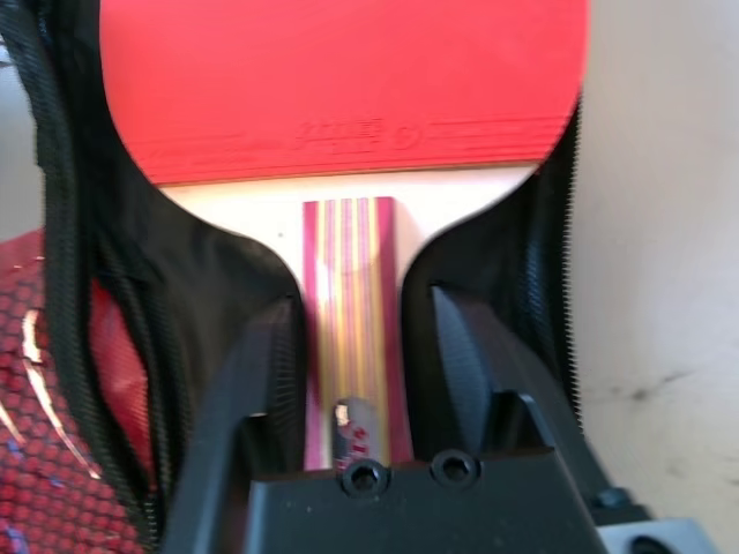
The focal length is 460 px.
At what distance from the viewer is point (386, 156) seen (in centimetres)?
12.4

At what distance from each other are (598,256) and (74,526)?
19.0 cm

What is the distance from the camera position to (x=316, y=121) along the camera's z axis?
124 millimetres

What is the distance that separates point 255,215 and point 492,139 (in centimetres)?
6.8

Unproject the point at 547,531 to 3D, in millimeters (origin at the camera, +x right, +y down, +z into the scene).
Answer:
(23, 31, 55)

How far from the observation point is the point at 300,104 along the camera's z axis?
4.88 inches

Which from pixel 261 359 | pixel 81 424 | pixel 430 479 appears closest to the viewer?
pixel 430 479

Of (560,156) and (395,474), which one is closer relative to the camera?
(395,474)

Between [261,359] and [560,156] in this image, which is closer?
[261,359]

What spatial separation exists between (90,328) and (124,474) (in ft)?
0.155

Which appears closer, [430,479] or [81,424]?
[430,479]

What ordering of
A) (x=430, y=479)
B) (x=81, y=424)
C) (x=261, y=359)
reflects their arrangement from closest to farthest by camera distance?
(x=430, y=479)
(x=261, y=359)
(x=81, y=424)

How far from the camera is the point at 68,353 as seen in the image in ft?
0.457

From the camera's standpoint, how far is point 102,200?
14.9cm

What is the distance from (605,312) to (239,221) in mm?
118

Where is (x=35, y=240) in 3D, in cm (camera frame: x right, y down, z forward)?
(-10.7, -1.2, 14.7)

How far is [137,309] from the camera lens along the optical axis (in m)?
0.146

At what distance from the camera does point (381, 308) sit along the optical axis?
12.0 cm

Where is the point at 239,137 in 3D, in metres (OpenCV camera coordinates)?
(-0.034, -0.038, 0.125)

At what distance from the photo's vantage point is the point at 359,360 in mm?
118

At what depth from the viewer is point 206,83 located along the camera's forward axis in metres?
0.124
